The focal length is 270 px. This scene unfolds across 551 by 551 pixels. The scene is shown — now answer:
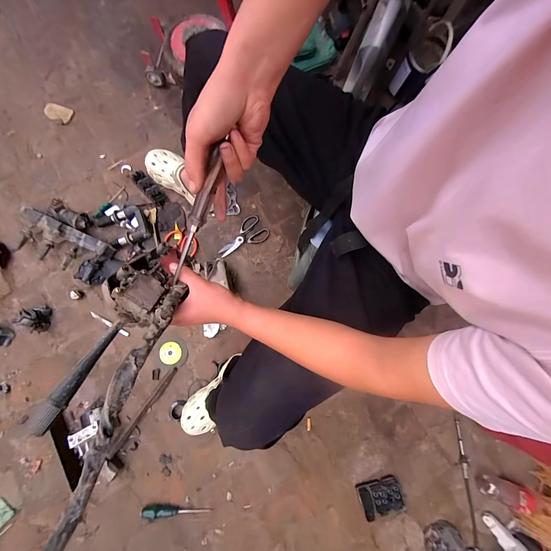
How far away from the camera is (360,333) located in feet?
1.241

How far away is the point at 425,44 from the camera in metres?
0.937

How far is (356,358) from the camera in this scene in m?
0.340

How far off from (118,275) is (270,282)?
0.605 m

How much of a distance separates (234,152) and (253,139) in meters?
0.033

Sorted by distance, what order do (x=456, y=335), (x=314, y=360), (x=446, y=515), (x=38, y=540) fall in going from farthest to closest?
1. (x=446, y=515)
2. (x=38, y=540)
3. (x=314, y=360)
4. (x=456, y=335)

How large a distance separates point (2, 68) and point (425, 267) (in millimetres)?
1443

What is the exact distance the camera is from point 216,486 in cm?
80.5

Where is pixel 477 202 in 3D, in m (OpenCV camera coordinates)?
(0.141, -0.051, 0.192)

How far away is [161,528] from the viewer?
2.527 ft

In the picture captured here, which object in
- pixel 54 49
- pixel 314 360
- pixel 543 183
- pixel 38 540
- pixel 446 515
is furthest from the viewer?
pixel 54 49

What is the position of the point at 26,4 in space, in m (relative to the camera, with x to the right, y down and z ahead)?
(-0.862, -0.939, 0.947)

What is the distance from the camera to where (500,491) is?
30.75 inches

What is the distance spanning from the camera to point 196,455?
2.686 feet

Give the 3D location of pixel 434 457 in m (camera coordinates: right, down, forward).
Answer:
(0.492, 0.563, 0.845)

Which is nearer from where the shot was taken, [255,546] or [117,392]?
[117,392]

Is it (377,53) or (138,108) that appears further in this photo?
(138,108)

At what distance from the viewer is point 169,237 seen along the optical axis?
878mm

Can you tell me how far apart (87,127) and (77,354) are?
2.426 ft

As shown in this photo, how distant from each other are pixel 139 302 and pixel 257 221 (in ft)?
2.152

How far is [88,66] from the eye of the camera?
94.6 cm

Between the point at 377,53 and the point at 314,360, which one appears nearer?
the point at 314,360

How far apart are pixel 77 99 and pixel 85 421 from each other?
1025 millimetres
